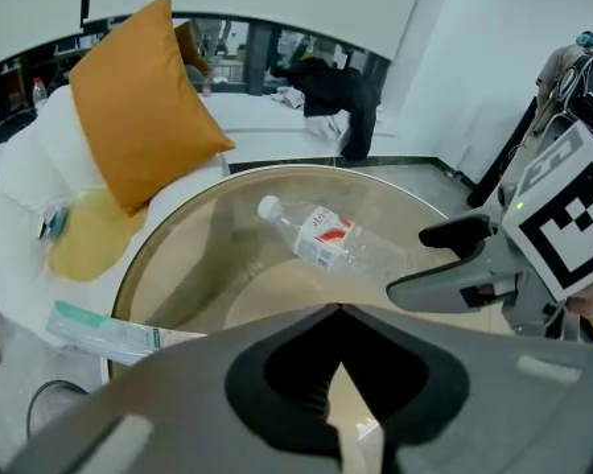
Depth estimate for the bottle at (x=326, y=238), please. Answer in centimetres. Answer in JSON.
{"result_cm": 21.3}
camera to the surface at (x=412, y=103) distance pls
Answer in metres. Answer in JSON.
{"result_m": 1.052}
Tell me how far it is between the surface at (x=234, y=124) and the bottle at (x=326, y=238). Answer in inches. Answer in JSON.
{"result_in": 34.6}
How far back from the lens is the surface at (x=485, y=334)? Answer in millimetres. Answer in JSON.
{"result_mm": 54}
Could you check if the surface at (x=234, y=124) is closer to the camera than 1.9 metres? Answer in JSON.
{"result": true}
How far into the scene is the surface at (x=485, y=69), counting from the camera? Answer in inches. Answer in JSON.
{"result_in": 34.9}
